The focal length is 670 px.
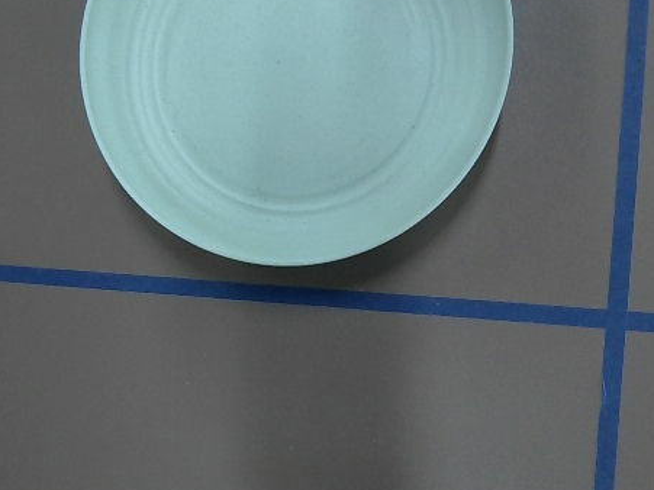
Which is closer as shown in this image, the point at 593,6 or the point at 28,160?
the point at 593,6

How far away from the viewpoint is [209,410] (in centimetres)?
38.1

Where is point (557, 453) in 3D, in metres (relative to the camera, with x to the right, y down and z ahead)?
(0.123, 0.111, 0.355)

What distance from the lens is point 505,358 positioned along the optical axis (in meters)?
0.360

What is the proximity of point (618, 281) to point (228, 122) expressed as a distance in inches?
9.02

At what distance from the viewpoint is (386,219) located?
350 mm

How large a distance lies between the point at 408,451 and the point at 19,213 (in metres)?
0.267

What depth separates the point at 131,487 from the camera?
1.263 feet

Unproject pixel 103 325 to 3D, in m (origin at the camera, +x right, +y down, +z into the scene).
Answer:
(-0.131, 0.047, 0.391)

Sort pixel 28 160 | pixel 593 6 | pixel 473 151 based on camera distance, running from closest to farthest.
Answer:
pixel 473 151 → pixel 593 6 → pixel 28 160

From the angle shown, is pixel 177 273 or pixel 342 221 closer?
pixel 342 221

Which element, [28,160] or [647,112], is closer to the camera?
[647,112]

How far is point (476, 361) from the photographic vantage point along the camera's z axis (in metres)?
0.362

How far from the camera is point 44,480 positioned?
39.2cm

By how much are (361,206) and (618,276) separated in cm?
14.0

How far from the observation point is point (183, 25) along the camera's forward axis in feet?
1.257

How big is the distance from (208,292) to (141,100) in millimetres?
114

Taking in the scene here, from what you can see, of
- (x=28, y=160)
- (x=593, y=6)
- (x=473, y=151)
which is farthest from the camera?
(x=28, y=160)

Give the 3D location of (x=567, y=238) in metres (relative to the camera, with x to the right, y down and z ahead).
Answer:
(0.128, -0.003, 0.358)

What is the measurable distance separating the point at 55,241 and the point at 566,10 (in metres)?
0.317

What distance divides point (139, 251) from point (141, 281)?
0.018m

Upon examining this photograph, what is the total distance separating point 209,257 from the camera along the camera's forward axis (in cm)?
38.4

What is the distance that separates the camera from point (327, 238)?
0.356 m
